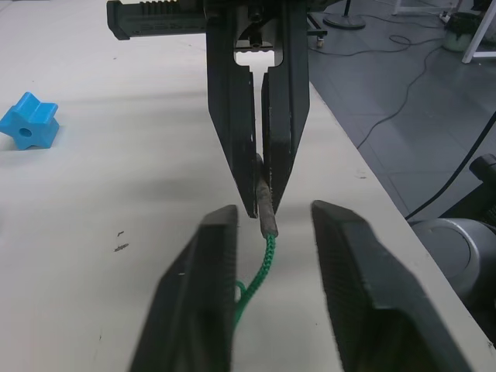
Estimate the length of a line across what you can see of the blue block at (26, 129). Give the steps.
Actual span ≈ 3.8 cm
Edges: (18, 148), (40, 101)
Span in the image = √((40 − 18)² + (148 − 101)²) = 52 px
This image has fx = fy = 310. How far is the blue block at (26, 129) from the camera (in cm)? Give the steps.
Depth = focal length × actual span / span in the image = 310 × 3.8 / 52 = 22.7 cm
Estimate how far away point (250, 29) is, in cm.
11.2
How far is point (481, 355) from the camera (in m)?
0.130
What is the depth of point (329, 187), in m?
0.202
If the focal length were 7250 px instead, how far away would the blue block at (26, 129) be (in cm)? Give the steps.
Depth = focal length × actual span / span in the image = 7250 × 3.8 / 52 = 529.8 cm
